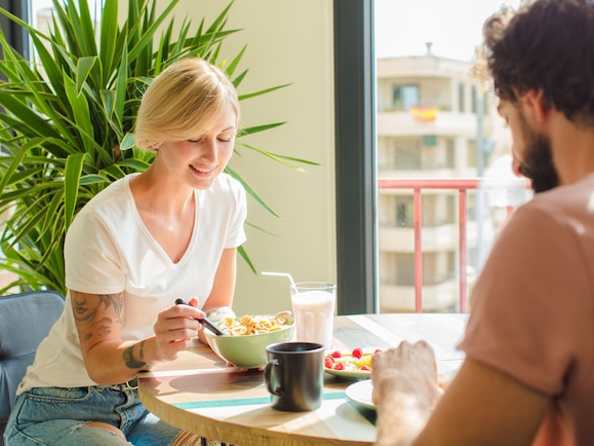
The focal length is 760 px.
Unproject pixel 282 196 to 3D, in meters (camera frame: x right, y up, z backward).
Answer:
(-0.06, 0.10, -2.90)

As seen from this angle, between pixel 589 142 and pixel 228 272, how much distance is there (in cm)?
120

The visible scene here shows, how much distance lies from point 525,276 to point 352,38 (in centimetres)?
220

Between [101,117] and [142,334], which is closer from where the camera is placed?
[142,334]

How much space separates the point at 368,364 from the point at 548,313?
2.30 ft

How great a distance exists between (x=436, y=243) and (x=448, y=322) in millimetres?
2054

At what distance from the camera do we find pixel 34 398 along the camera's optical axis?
1631mm

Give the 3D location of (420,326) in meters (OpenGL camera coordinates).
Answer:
(0.28, -0.23, -1.72)

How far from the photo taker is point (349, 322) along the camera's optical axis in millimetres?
1796

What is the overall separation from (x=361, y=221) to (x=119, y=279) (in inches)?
54.1

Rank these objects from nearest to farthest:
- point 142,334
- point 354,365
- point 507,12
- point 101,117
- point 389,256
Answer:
1. point 507,12
2. point 354,365
3. point 142,334
4. point 101,117
5. point 389,256

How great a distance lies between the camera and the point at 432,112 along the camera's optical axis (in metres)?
3.47

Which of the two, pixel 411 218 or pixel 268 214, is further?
pixel 411 218

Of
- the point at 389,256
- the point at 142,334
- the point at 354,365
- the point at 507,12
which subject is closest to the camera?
the point at 507,12

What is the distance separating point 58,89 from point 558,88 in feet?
6.70

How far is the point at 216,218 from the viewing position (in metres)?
1.89

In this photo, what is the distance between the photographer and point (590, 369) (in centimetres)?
71

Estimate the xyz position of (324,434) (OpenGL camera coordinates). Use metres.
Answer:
(0.04, -0.30, -1.07)

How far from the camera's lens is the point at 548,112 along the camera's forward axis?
857 millimetres

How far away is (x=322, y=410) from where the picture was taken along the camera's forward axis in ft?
3.86

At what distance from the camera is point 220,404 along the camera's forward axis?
4.00ft

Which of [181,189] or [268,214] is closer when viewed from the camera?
[181,189]

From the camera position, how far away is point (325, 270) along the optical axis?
113 inches
